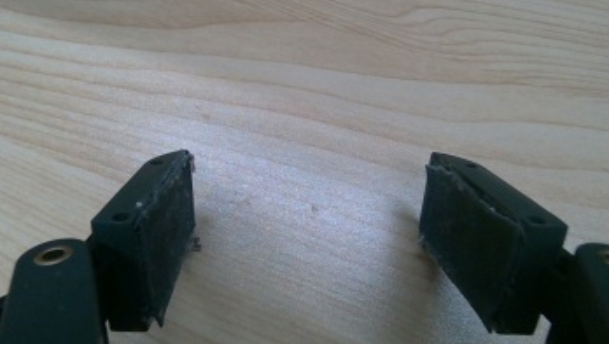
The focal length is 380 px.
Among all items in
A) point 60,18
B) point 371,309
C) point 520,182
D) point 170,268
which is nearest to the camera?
point 170,268

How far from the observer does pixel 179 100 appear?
12.4cm

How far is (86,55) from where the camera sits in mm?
131

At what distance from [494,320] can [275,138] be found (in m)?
0.075

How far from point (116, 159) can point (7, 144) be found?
3.6cm

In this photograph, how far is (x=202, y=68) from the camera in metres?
0.131

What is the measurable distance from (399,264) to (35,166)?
0.110m

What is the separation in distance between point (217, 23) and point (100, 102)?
5.2cm

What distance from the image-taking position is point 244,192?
0.360ft

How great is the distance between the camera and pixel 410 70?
5.35 inches

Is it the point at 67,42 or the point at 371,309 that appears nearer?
the point at 371,309

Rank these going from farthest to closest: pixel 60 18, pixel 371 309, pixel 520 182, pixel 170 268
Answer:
pixel 60 18, pixel 520 182, pixel 371 309, pixel 170 268

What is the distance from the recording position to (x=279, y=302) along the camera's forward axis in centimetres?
9.6

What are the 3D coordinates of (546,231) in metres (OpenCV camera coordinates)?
(0.039, 0.010, 0.065)

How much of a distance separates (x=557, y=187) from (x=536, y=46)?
5.9 cm

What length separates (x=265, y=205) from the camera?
108 mm

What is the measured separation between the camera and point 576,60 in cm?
14.3

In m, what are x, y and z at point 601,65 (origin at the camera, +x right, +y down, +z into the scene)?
(0.106, -0.038, 0.142)

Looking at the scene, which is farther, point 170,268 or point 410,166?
point 410,166

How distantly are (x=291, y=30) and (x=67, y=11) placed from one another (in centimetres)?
8.8

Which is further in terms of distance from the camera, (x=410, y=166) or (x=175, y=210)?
(x=410, y=166)

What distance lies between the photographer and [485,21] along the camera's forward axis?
150 millimetres

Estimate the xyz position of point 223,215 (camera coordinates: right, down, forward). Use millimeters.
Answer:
(-23, 12, 106)
